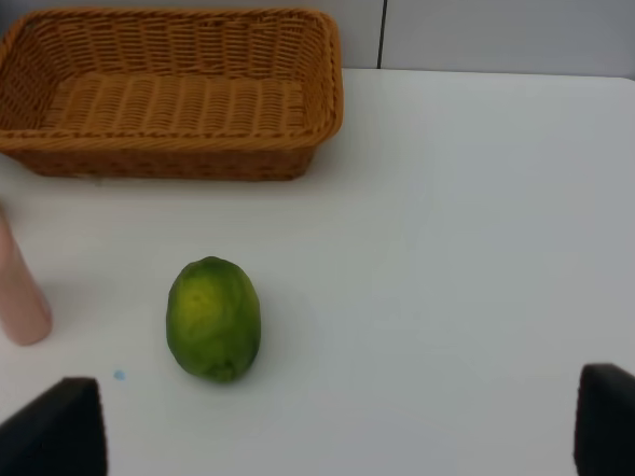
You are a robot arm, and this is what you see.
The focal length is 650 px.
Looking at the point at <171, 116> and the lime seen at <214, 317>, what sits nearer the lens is the lime seen at <214, 317>.
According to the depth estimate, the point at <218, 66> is 25 inches from the camera.
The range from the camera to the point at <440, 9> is 24 inches.
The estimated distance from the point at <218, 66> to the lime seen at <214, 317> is 13 inches.
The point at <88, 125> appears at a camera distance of 24 inches.
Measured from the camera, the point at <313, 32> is 24 inches away.
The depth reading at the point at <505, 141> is 23 inches.
